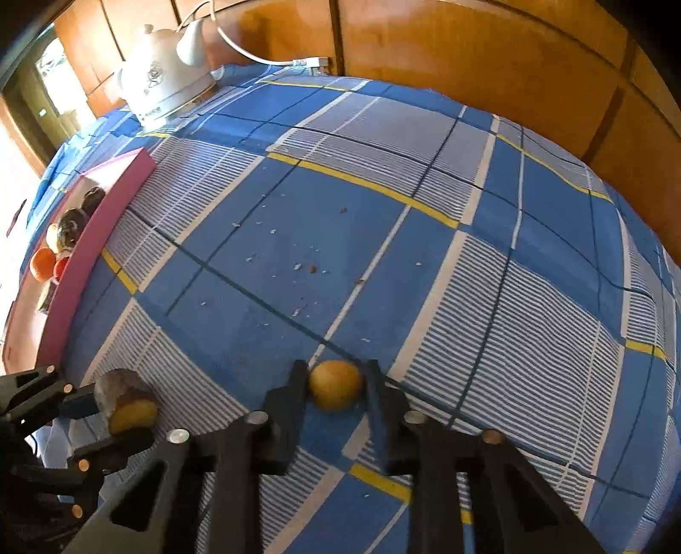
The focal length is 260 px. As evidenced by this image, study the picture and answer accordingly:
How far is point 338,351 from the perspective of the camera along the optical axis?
0.426ft

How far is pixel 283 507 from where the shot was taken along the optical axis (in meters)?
0.095

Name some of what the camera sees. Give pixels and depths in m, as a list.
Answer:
- cloth [298,269]: 0.150 m
- small round yellow fruit [335,384]: 0.103 m

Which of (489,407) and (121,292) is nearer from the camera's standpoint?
(489,407)

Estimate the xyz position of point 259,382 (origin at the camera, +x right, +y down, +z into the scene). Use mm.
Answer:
(-39, 43, 125)

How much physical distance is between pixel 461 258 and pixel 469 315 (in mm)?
36

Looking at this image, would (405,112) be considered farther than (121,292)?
Yes

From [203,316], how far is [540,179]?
300mm

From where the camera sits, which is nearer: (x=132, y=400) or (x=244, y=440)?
(x=244, y=440)

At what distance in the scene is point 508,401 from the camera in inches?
4.31

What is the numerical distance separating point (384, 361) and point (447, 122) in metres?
0.243

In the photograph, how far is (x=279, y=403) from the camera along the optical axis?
3.37 inches

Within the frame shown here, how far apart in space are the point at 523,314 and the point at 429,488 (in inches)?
4.93

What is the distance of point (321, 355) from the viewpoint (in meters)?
0.129

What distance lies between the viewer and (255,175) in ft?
0.614

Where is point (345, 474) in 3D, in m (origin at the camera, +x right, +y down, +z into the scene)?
(0.005, 0.083, 0.103)

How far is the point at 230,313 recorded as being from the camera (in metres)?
0.141

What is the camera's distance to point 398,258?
148 millimetres
